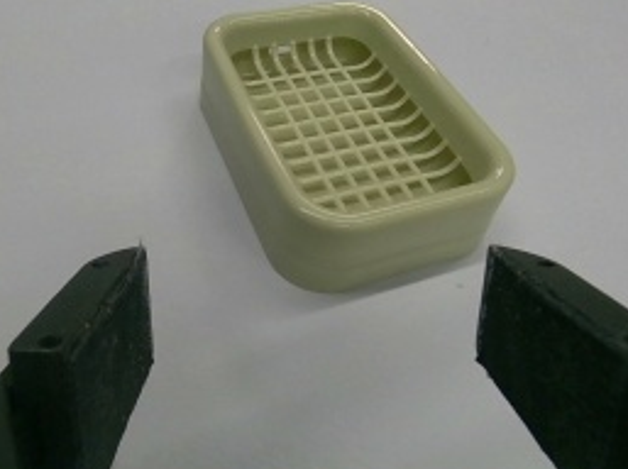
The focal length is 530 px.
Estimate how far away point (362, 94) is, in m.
0.219
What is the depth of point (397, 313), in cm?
17.5
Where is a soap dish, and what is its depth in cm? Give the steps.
Pixel: (355, 142)
Edges: (236, 183), (453, 88)
Span in the image = √((453 - 236)² + (183 - 88)²) = 237 px
Physical span ≈ 8.9 cm
Depth = focal length · physical span / span in the image = 530 · 8.9 / 237 = 19.9 cm
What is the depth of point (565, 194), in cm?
21.6
